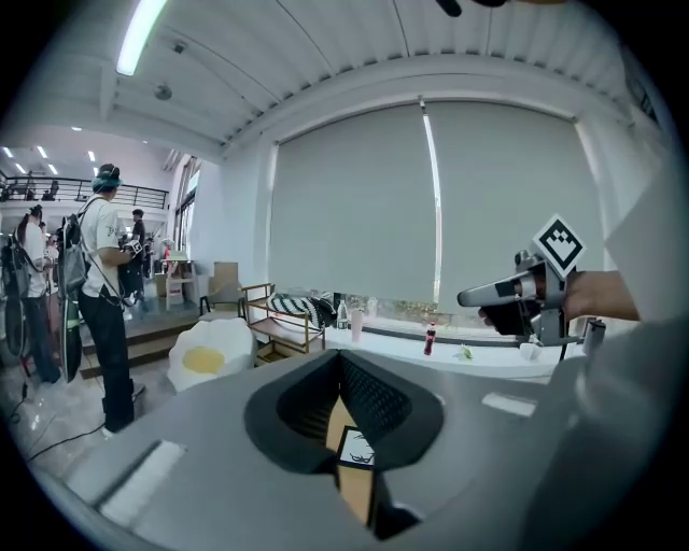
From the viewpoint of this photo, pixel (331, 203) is 1459 millimetres away.
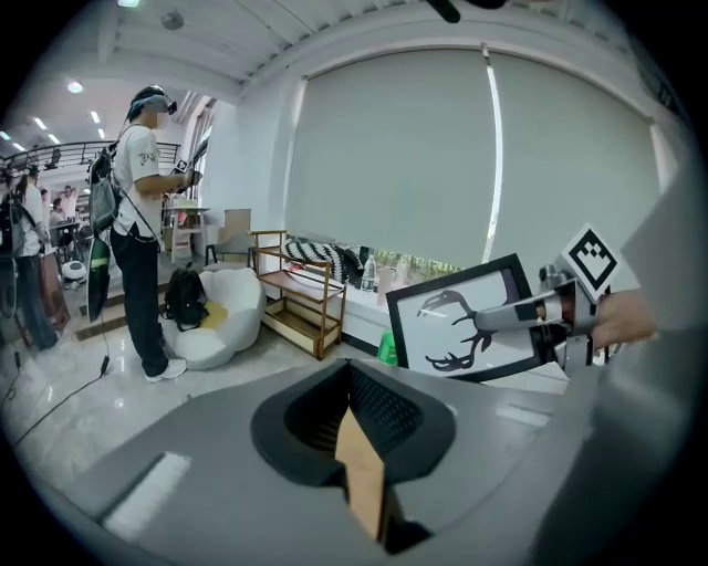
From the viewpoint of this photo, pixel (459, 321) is 200 millimetres away.
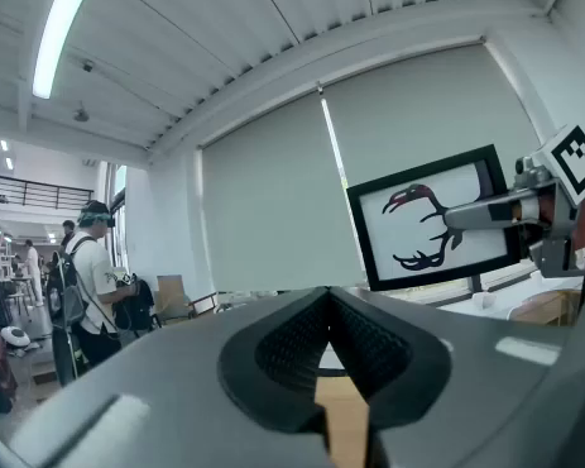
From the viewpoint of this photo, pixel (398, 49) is 984 millimetres away.
